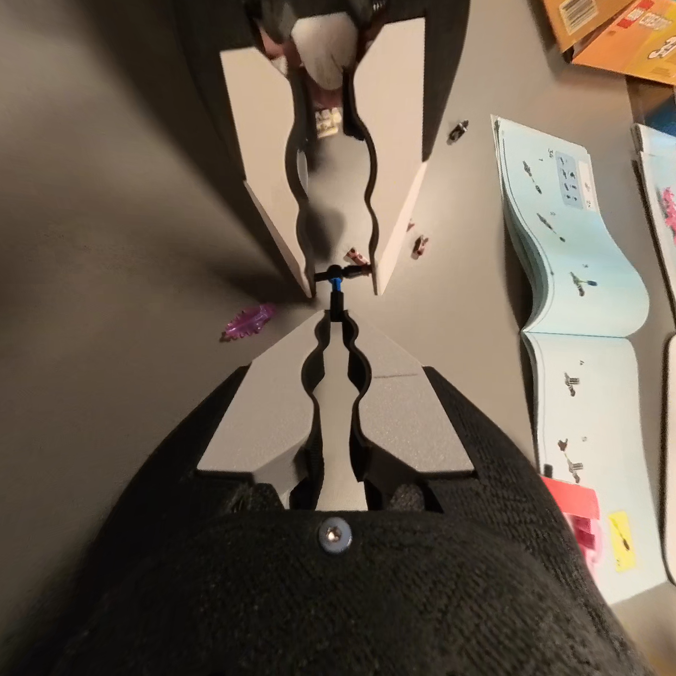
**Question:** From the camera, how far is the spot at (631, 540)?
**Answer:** The spot at (631, 540) sits about 22.0 cm away.

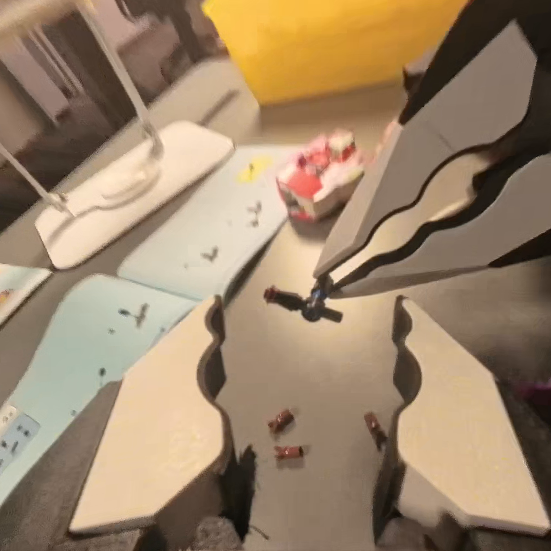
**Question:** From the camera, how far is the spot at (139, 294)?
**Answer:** The spot at (139, 294) sits about 27.6 cm away.

